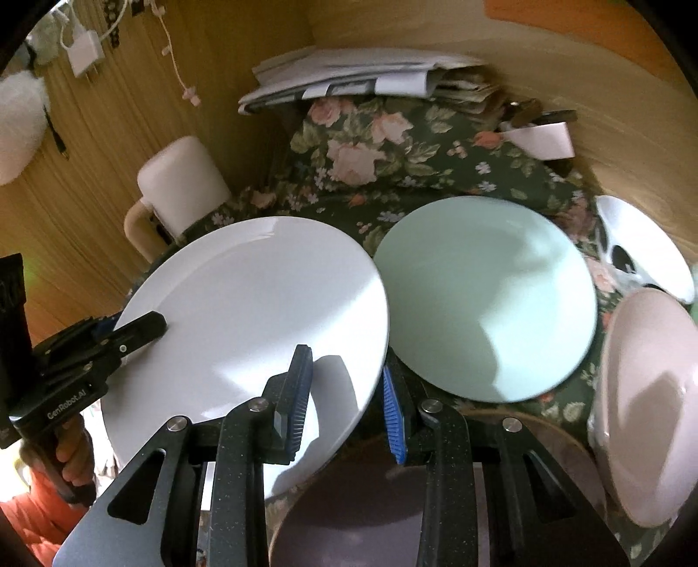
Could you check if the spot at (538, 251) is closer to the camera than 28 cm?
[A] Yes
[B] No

A

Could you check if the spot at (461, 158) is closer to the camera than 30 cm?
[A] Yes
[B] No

A

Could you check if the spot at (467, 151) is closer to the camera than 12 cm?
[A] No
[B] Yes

A

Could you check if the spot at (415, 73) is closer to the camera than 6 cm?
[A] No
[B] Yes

A

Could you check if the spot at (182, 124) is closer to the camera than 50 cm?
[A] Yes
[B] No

A

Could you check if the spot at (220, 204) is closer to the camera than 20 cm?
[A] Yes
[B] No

B

